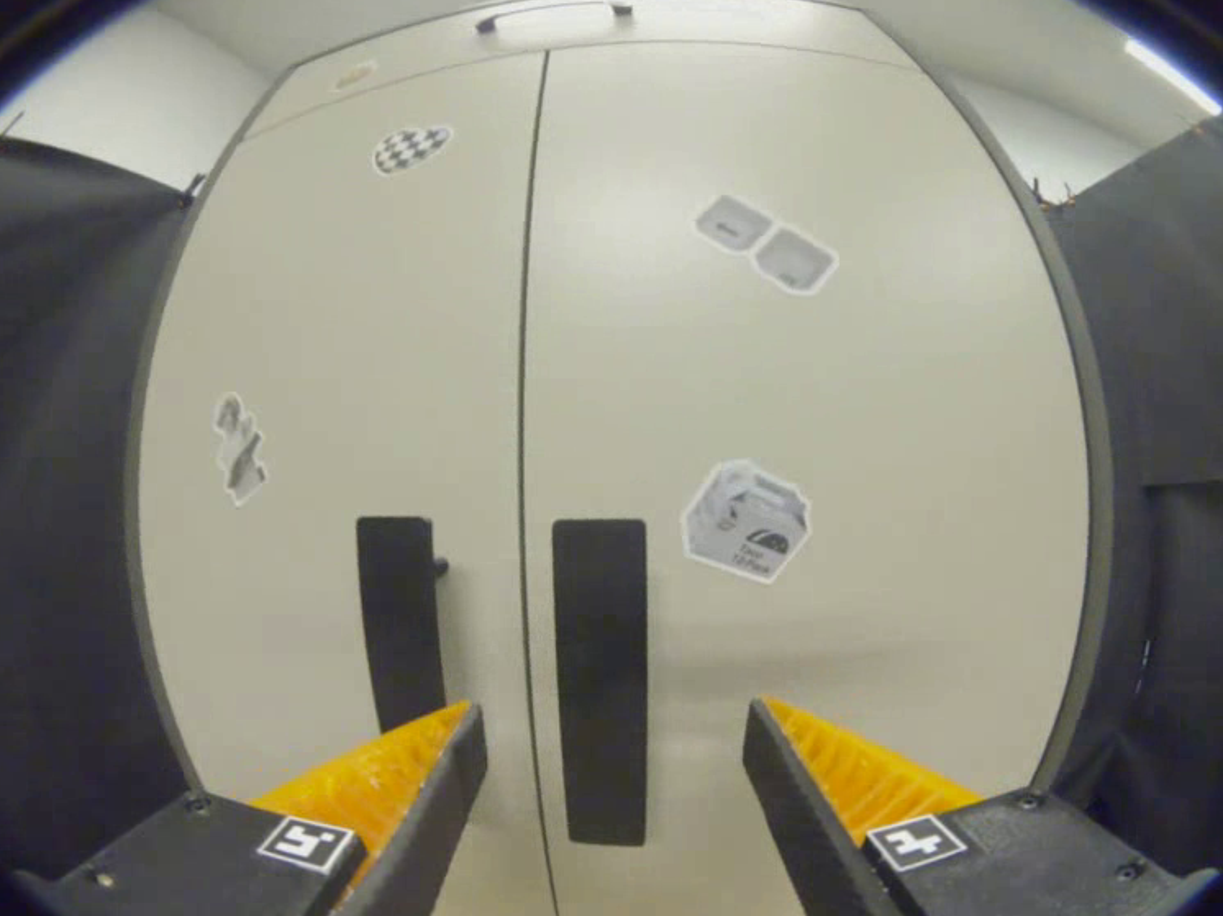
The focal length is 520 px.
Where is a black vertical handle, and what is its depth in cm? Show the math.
Location: (599, 548)
Opposite edges: (557, 683), (646, 681)
Size in the image = √((646 − 557)² + (683 − 681)²) = 89 px
Real size ≈ 3.0 cm
Depth = focal length × real size ÷ size in the image = 520 × 3.0 ÷ 89 = 17.5 cm
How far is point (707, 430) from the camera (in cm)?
19.3
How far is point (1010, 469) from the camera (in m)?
0.177
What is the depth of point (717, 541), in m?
0.193
